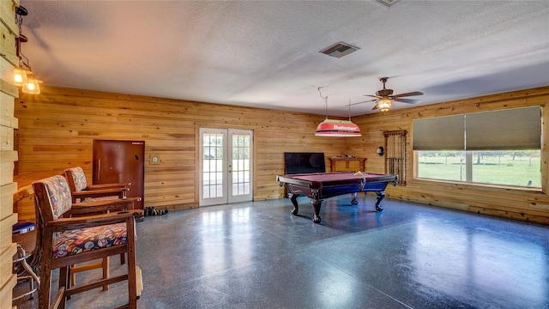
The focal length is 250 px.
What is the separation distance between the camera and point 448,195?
6113 millimetres

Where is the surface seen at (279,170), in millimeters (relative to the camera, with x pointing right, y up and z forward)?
(139, -469, 7523)

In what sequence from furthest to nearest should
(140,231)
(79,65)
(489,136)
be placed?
(489,136) → (140,231) → (79,65)

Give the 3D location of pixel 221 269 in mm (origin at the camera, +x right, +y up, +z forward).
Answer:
(-616, -1346, 2971)

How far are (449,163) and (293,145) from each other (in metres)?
4.08

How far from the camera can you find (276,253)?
11.3 ft

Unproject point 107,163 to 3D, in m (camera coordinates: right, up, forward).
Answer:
(-3.32, -0.18, 5.07)

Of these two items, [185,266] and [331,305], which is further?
[185,266]

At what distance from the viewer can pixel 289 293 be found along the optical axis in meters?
2.49

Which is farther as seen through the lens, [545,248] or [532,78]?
[532,78]

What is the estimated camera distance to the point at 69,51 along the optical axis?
3178 millimetres

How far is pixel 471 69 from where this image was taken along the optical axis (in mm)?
3811

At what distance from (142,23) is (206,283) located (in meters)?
2.68

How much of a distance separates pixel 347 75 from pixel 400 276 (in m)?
2.93

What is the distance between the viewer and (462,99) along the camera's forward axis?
19.1 feet

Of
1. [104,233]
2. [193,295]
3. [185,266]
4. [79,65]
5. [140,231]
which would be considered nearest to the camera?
[104,233]

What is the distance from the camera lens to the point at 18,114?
4.59 metres

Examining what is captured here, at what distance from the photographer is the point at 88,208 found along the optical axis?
8.34ft

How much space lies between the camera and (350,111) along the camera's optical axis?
7.58 m

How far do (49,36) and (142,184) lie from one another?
3301 mm

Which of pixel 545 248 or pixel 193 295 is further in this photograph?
pixel 545 248

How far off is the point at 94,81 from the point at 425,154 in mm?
7674

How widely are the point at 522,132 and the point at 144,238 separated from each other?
7.28 metres
